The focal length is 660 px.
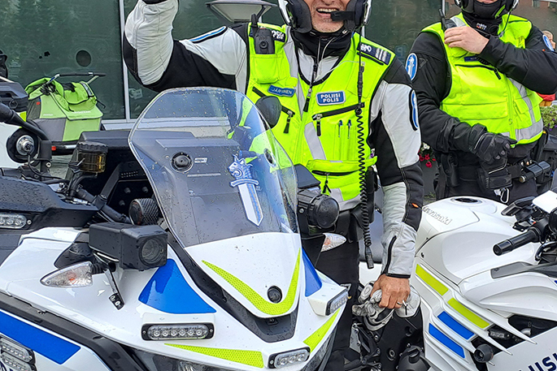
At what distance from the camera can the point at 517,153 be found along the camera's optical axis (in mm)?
3295

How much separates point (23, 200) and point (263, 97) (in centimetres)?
75

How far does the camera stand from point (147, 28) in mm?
1904

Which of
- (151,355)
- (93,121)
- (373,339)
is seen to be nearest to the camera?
(151,355)

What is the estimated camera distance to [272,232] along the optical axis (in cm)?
146

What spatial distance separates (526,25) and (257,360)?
2.76 meters

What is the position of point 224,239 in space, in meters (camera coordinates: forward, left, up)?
(1.38, 0.11, -0.11)

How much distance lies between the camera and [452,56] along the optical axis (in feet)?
10.6

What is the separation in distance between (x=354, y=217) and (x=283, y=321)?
3.21ft

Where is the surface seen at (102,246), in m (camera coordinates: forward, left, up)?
(1.32, 0.36, -0.12)

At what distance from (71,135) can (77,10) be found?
6.01 ft

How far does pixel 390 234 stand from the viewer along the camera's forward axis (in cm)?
227

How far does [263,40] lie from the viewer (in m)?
2.20

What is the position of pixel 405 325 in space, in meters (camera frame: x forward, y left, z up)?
(2.66, -0.50, -0.56)

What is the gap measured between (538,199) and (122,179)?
140 centimetres

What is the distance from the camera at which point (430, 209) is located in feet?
8.88

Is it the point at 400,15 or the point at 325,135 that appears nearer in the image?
the point at 325,135

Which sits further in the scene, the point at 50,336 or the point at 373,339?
the point at 373,339

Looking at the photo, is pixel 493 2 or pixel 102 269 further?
pixel 493 2

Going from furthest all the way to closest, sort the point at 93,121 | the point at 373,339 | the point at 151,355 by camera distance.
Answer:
the point at 93,121
the point at 373,339
the point at 151,355

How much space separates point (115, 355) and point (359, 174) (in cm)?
119

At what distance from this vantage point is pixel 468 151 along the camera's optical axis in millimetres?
3106

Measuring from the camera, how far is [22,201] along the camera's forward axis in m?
1.65
